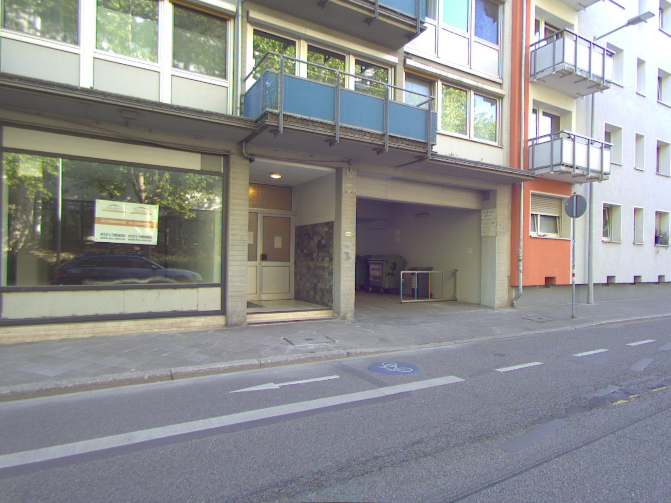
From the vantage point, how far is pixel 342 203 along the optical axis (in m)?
9.44

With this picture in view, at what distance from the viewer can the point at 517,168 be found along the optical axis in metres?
11.0

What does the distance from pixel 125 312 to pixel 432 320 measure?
630 cm

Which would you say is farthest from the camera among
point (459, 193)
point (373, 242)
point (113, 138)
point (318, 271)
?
point (373, 242)

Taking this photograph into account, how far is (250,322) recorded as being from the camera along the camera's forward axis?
830 cm

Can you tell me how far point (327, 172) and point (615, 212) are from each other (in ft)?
38.9

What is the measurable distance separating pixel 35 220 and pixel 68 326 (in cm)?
581

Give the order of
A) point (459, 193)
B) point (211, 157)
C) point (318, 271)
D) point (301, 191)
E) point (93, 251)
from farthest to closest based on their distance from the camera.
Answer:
point (93, 251)
point (459, 193)
point (301, 191)
point (318, 271)
point (211, 157)

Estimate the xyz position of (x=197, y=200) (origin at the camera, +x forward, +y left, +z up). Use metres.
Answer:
(9.99, 3.33, 1.18)

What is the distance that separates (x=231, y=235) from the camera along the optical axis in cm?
819

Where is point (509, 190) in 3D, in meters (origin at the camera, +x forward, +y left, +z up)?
(12.32, -5.21, 1.76)

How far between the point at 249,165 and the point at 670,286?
1858 centimetres

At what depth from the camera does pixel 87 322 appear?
7.07 meters

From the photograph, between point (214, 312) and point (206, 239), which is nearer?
point (214, 312)

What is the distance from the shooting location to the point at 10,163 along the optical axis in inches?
307

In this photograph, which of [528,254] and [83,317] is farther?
[528,254]

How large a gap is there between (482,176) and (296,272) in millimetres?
5853

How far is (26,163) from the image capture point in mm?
6929

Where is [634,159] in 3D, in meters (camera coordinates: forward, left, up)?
(16.12, -11.74, 3.49)

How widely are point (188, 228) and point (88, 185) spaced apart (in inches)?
162

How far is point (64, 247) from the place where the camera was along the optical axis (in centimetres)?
1859

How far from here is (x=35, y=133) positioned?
674cm

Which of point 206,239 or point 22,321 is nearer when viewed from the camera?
point 22,321
